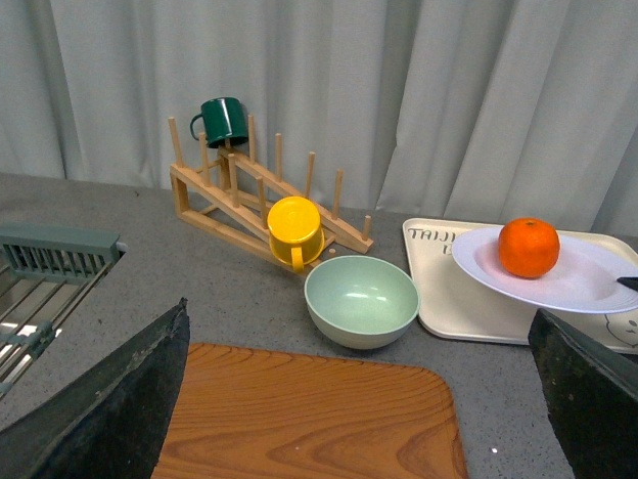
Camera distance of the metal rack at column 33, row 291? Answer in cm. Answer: 61.4 centimeters
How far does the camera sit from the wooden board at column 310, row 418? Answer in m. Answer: 0.392 meters
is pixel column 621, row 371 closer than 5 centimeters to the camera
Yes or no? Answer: no
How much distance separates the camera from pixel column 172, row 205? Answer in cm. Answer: 75.5 centimeters
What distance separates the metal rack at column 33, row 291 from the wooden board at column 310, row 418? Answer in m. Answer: 0.490 meters
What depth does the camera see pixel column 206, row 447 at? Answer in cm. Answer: 36.1 centimeters
